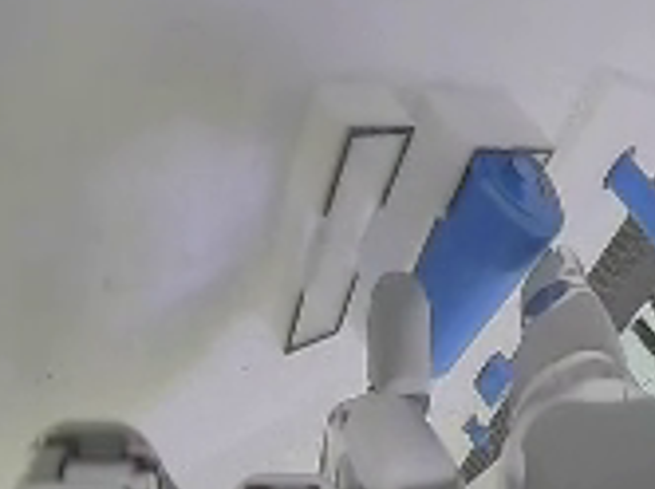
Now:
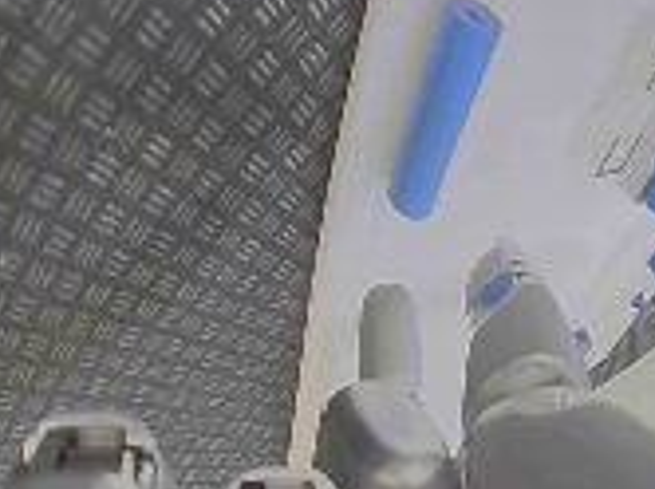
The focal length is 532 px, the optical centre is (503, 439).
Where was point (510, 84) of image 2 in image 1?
[49, 292]
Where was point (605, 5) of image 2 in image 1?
[192, 110]
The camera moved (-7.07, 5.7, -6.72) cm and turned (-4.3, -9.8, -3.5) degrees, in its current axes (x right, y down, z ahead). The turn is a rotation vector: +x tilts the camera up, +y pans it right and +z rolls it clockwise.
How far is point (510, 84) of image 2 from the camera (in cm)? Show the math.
In image 1: (49, 292)
Lens distortion: too large to triangulate
Depth by eye ≈ 15.4 cm
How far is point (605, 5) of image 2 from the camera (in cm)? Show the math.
In image 1: (192, 110)
Lens distortion: too large to triangulate
Depth by eye ≈ 14.9 cm
